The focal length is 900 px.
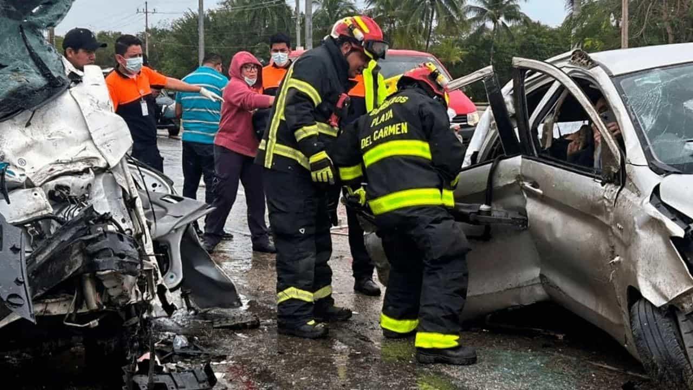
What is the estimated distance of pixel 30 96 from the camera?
4.29 metres

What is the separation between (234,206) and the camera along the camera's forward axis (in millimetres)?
10789

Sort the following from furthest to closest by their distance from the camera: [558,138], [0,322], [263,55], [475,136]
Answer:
[263,55] > [475,136] > [558,138] > [0,322]

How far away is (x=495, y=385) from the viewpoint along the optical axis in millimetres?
4426

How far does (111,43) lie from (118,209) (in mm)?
60163

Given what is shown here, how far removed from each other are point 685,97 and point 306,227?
7.20ft

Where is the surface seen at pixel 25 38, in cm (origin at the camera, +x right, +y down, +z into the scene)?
(-161, -78, 452)

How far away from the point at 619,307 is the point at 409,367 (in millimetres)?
1160

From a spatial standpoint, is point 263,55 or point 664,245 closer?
point 664,245

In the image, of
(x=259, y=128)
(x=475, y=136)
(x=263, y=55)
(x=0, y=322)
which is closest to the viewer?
(x=0, y=322)

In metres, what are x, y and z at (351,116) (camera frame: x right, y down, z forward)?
(0.04, -0.60, 6.82)

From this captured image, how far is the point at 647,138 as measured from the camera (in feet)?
13.9

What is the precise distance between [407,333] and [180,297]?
1.63 m

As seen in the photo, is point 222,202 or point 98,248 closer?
point 98,248

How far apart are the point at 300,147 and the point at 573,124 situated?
1596mm

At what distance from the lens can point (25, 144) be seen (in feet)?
13.5

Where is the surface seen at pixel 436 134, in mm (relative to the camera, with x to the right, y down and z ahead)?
(482, -324, 4836)

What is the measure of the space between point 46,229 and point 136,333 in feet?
2.35

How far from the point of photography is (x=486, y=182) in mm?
5328

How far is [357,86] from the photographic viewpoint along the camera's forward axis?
6.95 meters

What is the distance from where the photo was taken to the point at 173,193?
523cm

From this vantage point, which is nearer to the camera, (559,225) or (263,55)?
(559,225)

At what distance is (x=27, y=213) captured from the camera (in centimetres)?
385
